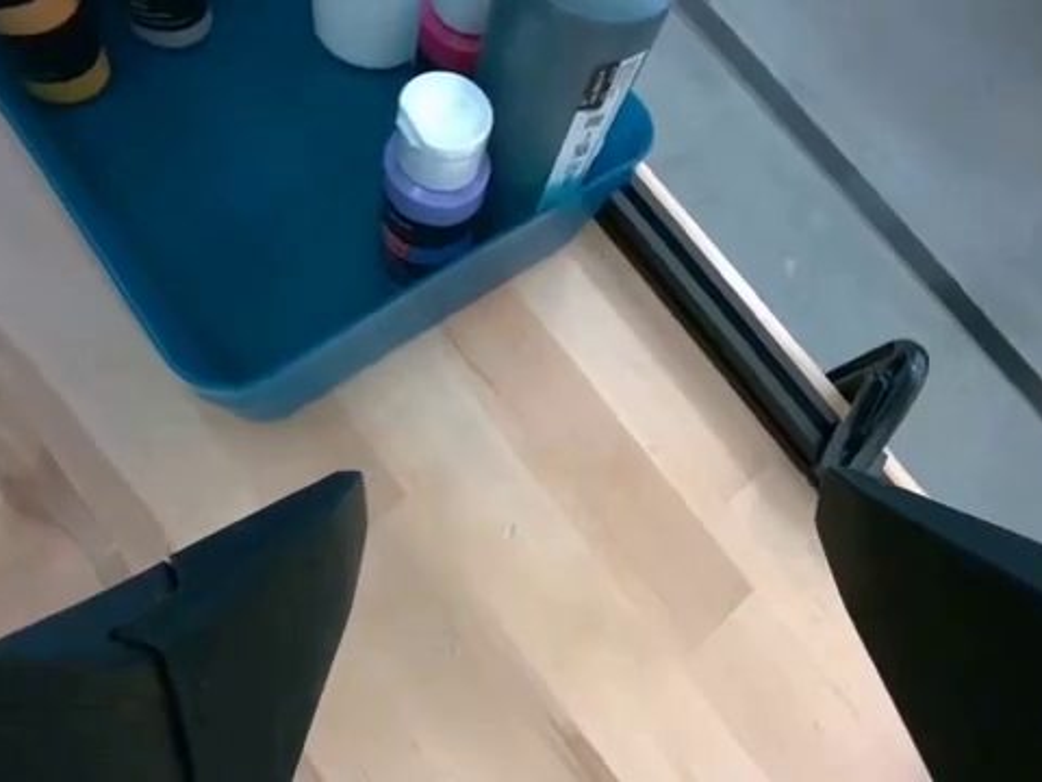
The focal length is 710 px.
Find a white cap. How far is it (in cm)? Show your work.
Pixel: (443, 105)
Edge pixels: (440, 190), (448, 73)
Size in the image = sqrt((448 - 440)^2 + (190 - 73)^2) = 117 px
Physical size: about 3.3 cm
Depth = focal length * physical size / size in the image = 710 * 3.3 / 117 = 20.0 cm
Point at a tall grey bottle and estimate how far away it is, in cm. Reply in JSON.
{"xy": [563, 53], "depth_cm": 18.9}
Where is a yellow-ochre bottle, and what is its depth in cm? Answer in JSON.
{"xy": [66, 83], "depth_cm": 26.8}
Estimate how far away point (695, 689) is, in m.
0.265
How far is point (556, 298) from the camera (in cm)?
30.4
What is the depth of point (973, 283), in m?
1.507
